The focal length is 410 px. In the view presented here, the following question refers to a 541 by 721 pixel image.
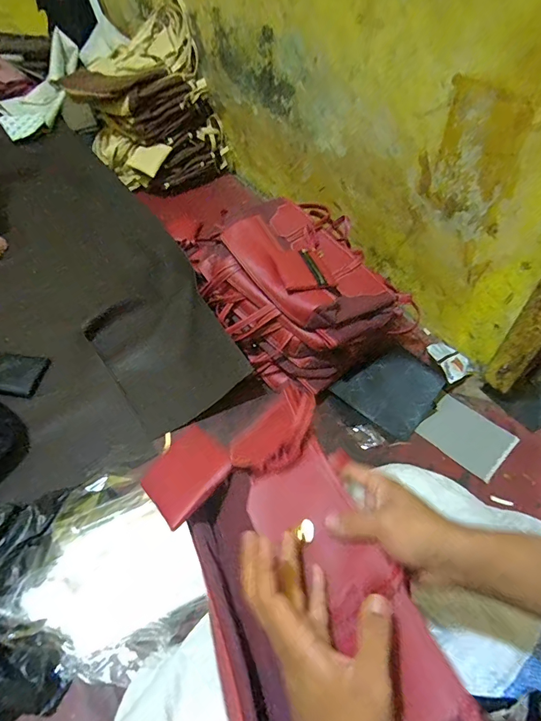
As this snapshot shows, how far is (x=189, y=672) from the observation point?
45.7 cm

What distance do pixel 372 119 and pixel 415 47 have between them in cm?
18.7

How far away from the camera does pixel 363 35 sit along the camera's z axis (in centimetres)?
86.0

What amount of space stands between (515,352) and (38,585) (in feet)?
3.006

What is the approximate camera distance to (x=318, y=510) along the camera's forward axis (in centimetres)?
39.2

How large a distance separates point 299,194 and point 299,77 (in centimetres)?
38.0

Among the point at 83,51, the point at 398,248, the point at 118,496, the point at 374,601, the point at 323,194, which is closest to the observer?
the point at 374,601

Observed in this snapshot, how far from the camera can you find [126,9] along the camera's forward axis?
203.2cm

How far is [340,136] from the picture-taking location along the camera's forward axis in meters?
1.084

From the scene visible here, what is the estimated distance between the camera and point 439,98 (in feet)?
2.505

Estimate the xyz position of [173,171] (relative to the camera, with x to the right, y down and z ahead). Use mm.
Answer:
(-361, -702, 1536)

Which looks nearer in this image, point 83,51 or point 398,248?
point 398,248

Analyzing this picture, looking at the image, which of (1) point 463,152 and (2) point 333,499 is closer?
(2) point 333,499

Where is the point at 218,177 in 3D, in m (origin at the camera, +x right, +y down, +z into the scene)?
(-0.206, -0.727, 1.643)

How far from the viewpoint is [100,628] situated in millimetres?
637

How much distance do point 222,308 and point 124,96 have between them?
1.015 metres

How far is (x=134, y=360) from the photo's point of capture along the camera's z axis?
37.84 inches

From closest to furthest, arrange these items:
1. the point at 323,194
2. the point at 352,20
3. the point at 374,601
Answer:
the point at 374,601, the point at 352,20, the point at 323,194

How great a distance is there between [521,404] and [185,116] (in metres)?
1.394

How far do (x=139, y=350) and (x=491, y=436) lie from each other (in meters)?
0.793

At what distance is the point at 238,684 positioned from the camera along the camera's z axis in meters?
0.346

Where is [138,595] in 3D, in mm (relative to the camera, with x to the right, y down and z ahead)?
(-217, 387, 680)

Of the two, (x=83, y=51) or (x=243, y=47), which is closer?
(x=243, y=47)
